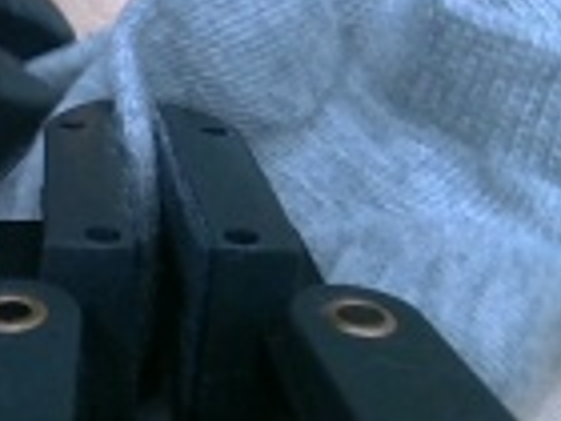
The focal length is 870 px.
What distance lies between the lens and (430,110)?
0.307 ft

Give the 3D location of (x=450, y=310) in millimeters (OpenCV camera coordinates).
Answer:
(15, 9, 86)

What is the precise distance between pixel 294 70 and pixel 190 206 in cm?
2.3

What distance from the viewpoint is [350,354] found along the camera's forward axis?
0.067 meters

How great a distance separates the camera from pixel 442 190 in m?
0.091

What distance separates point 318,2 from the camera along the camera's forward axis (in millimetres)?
90

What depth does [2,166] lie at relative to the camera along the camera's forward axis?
3.65 inches

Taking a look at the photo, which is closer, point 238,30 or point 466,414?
point 466,414

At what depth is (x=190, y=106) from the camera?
91mm

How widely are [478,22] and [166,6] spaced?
0.030 metres

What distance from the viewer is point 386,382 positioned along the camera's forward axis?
65 mm

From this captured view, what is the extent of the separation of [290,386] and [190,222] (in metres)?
0.015

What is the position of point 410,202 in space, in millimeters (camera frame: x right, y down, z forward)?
(12, -1, 90)

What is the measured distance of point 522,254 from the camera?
88 millimetres

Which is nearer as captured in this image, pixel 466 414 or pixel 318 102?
pixel 466 414
